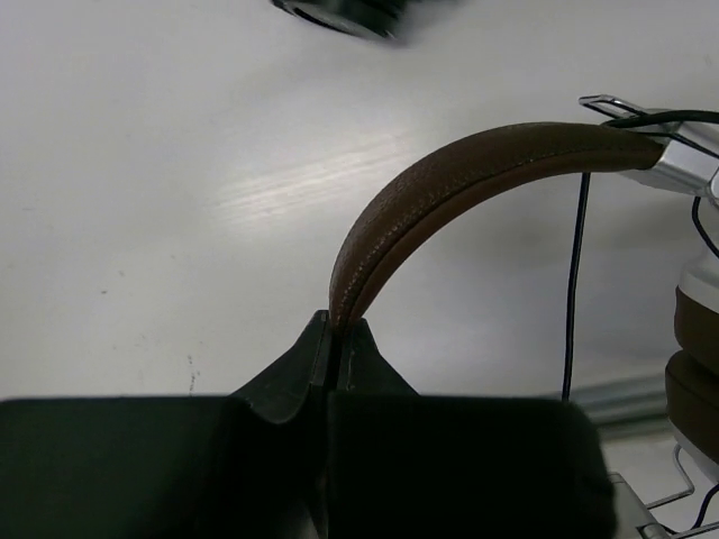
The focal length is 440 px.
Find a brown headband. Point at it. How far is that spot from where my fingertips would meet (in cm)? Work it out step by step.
Where the fingertips would meet: pixel (341, 323), depth ≈ 14.9 cm
Brown headband: pixel (488, 163), depth ≈ 10.7 cm
Forward = object depth - fingertip depth = 10.7 - 14.9 = -4.2 cm
Right of the fingertips ≈ 3.7 cm
Down from the fingertips ≈ -4.3 cm
Straight-line distance = sqrt(forward^2 + right^2 + down^2) = sqrt((-4.2)^2 + 3.7^2 + (-4.3)^2) = 7.1 cm
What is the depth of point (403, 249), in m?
0.11
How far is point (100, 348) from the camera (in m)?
0.38
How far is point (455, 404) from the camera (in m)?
0.03
